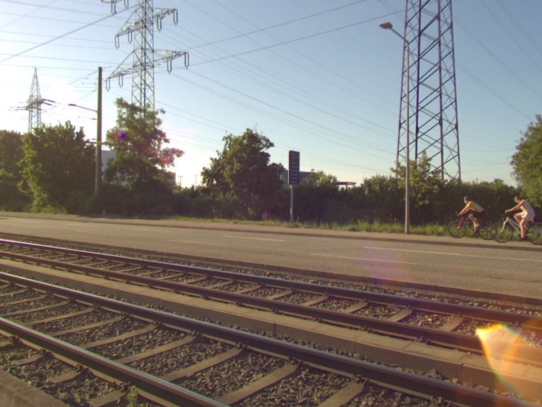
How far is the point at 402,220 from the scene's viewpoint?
25.1m

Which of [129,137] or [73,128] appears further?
[73,128]

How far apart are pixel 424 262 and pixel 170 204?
76.9 ft

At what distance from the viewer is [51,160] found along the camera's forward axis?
3671 centimetres

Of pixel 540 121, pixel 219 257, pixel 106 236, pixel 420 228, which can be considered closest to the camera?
pixel 219 257

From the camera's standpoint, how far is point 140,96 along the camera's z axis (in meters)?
57.9

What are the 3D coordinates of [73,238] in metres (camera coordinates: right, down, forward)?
(-7.16, 1.24, 16.39)

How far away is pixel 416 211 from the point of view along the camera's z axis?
24447 millimetres

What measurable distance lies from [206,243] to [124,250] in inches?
147

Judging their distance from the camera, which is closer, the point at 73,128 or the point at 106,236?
the point at 106,236

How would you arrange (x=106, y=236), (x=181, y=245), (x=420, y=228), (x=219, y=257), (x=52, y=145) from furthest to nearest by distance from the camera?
1. (x=52, y=145)
2. (x=420, y=228)
3. (x=106, y=236)
4. (x=181, y=245)
5. (x=219, y=257)

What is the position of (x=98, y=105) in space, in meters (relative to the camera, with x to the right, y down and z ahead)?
(-13.70, -7.55, 35.70)

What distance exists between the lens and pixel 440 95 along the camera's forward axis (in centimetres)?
4646

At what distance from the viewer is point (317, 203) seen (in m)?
26.7

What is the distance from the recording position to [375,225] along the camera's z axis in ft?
74.7

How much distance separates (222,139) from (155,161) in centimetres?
858

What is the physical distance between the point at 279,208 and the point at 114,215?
1378 centimetres

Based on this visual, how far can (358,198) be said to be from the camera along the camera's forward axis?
26.0 meters

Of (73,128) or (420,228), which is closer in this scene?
(420,228)

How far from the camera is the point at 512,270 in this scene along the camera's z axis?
10821 millimetres

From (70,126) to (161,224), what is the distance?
19.2 m

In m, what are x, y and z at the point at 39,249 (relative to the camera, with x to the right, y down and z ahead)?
(-6.87, 1.33, 13.34)

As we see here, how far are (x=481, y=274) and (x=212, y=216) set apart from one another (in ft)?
70.5
